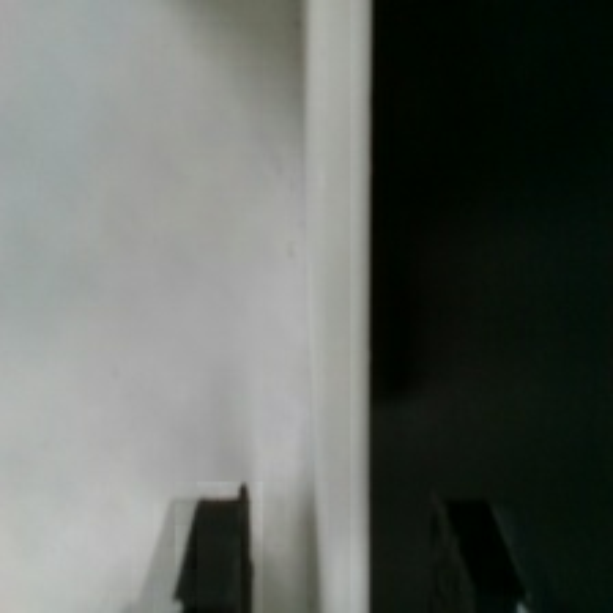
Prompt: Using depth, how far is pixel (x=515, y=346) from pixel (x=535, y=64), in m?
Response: 0.035 meters.

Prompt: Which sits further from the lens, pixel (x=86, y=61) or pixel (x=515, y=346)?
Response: Pixel (x=515, y=346).

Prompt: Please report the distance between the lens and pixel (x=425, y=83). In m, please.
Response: 0.086 meters.

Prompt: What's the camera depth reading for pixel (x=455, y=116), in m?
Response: 0.088 meters.

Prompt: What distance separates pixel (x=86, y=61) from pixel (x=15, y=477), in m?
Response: 0.052 meters.

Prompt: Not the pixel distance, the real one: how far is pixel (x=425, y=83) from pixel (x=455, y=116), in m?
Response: 0.008 meters.

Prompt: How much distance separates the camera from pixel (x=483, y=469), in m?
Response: 0.106 meters.

